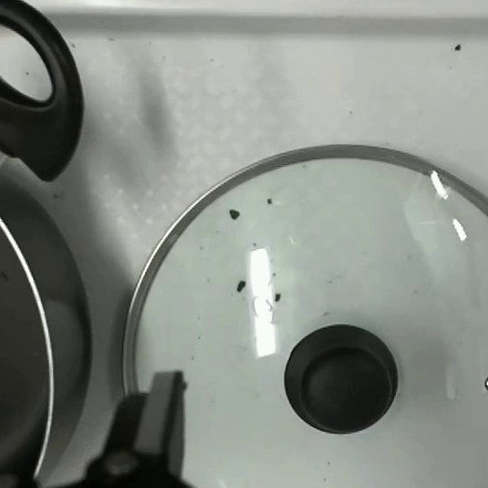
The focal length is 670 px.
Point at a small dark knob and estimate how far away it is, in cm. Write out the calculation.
Pixel: (340, 367)
Opposite edges: (285, 379), (397, 379)
Size in pixels = 397 - 285 = 112 px
Actual size: about 5.6 cm
Distance = focal length * actual size / size in pixels = 670 * 5.6 / 112 = 33.5 cm
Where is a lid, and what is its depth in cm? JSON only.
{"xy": [344, 303], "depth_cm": 38.0}
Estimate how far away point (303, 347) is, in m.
0.35
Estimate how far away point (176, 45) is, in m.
0.36
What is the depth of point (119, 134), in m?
0.38
